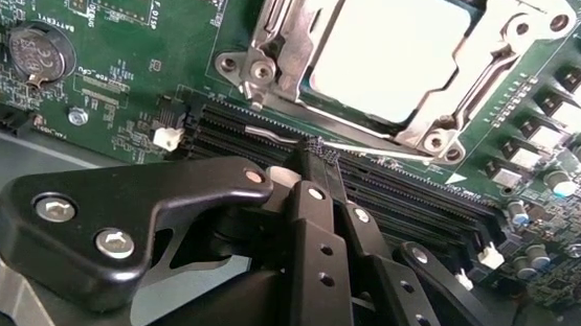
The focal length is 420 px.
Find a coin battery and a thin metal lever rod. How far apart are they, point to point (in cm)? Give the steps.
Coin battery: at (35, 50), depth ≈ 14.8 cm
Thin metal lever rod: at (272, 134), depth ≈ 16.4 cm
Gap across the image ≈ 9.0 cm
Depth gap = 16.4 - 14.8 = 1.6 cm
Distance = √(gap across the image² + depth gap²) = √(9.0² + 1.6²) = 9.1 cm
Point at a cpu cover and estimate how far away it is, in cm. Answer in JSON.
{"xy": [470, 83], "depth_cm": 13.9}
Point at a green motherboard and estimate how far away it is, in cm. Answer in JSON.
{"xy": [135, 3], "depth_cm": 14.0}
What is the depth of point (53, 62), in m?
0.151
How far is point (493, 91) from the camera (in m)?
0.142
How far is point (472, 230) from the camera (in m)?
0.184
